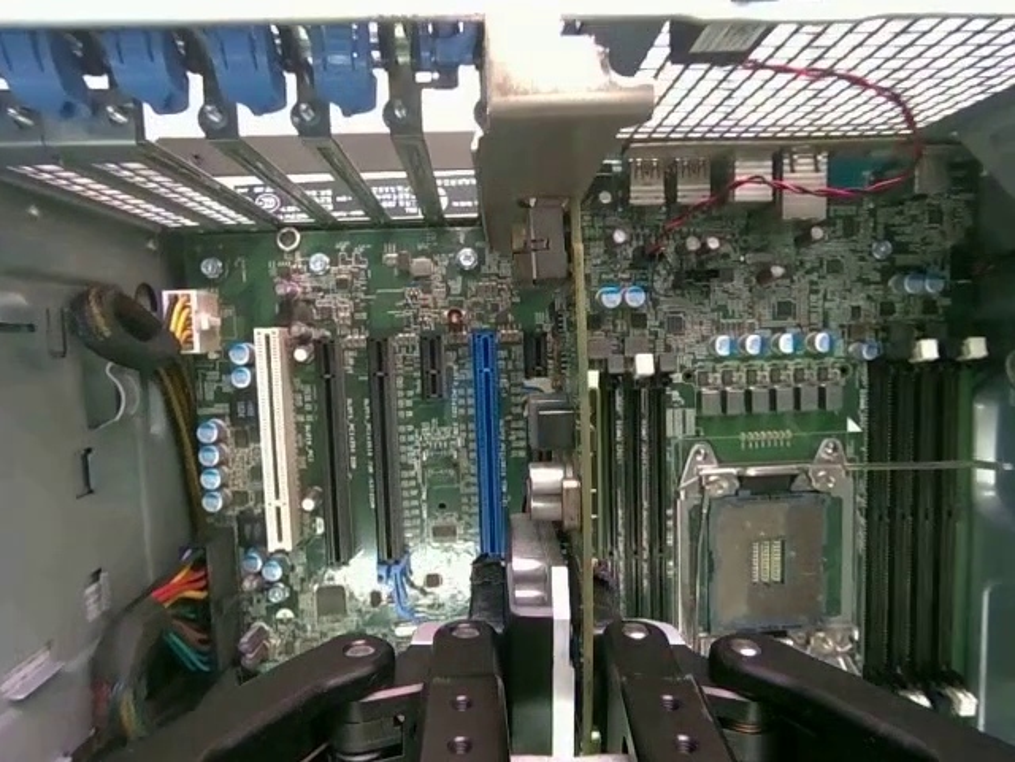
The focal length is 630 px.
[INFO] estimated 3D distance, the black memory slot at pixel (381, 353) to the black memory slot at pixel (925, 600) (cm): 25.3
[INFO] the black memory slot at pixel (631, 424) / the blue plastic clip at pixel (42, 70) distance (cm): 20.9
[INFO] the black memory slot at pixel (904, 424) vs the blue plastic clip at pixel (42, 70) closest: blue plastic clip
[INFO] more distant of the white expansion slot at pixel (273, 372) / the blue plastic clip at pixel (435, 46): white expansion slot
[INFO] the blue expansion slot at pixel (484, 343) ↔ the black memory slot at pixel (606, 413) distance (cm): 5.7
